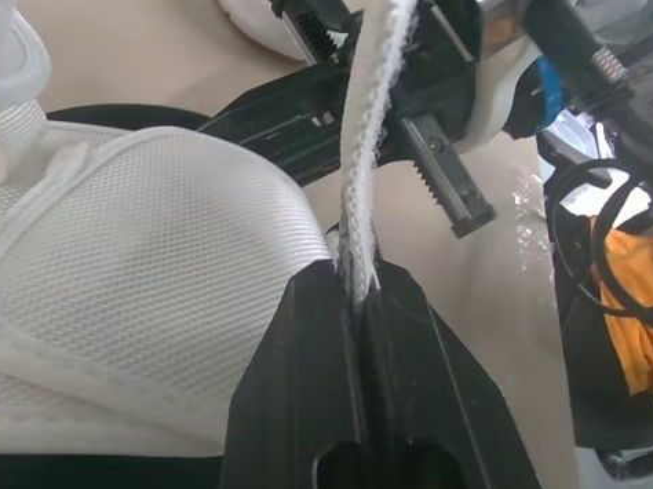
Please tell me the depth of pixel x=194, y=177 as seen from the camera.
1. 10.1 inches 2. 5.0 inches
2. 5.0 inches
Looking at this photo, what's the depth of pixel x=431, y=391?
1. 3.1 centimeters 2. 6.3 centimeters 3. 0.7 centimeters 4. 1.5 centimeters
2. 6.3 centimeters
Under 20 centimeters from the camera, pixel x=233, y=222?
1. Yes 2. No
1. Yes
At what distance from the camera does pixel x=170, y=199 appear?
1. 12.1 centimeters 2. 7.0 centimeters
1. 12.1 centimeters
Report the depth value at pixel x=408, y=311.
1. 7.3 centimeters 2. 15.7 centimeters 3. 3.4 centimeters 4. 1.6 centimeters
1. 7.3 centimeters
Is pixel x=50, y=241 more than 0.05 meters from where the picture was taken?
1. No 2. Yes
2. Yes
